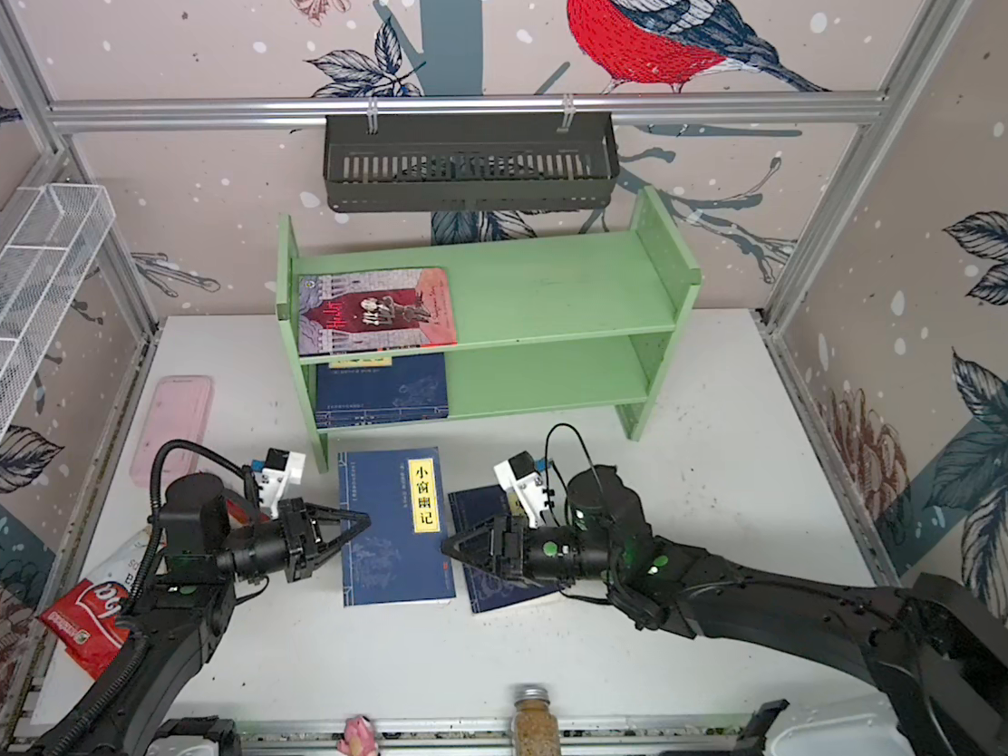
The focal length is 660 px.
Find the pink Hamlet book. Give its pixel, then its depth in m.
(343, 311), 0.842 m
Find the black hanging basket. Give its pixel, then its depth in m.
(427, 161), 1.076 m
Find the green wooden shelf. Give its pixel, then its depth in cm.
(565, 320), 86.1 cm
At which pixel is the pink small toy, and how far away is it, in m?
(360, 742), 0.759 m
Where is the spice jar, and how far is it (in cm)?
(537, 751), 72.7 cm
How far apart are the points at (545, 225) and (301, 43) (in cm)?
48.4
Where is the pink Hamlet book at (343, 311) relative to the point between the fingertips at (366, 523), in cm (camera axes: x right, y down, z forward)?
-3.7, -25.6, 7.0
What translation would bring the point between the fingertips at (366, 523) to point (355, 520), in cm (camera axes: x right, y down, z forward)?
-1.2, -0.5, -1.0
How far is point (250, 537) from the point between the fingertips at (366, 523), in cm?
13.5
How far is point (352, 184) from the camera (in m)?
0.939
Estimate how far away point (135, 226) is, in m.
1.111
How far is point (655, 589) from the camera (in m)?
0.628
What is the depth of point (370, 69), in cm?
92.9
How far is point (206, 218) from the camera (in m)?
1.102
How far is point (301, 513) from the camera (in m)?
0.721
